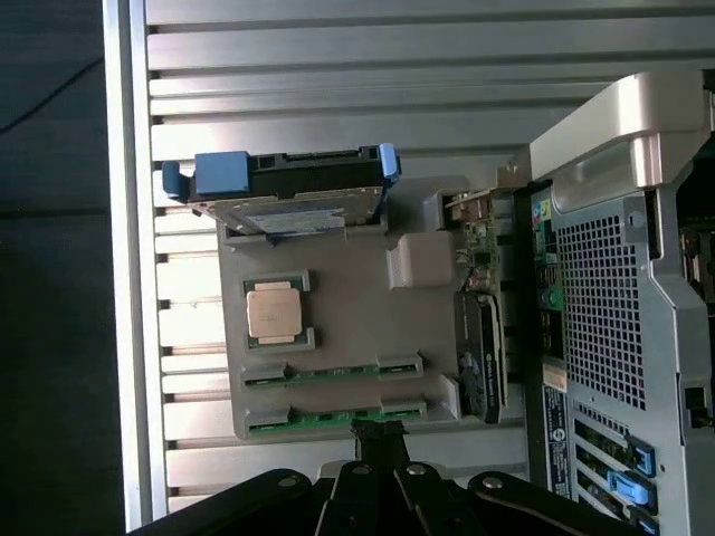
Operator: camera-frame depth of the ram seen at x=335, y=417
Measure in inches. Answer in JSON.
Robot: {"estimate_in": 14.1}
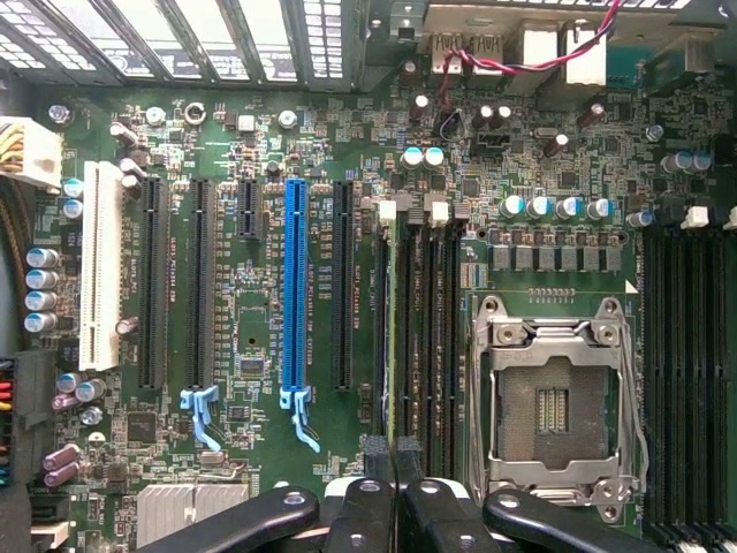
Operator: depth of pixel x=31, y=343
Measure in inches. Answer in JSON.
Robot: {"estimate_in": 7.7}
